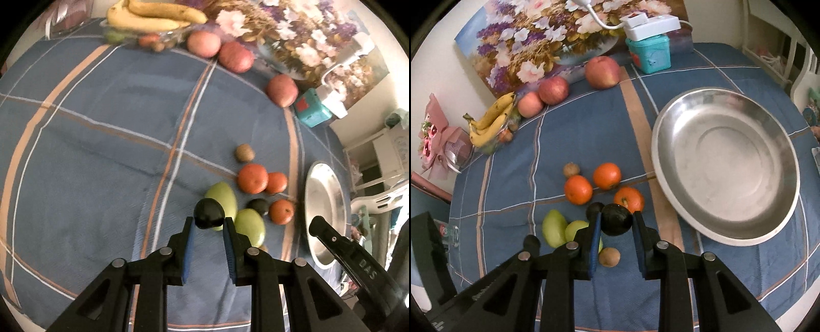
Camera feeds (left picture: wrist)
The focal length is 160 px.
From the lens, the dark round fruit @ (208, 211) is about 123mm away.
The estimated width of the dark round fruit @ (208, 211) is 25mm.
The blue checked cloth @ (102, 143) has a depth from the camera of 154mm.
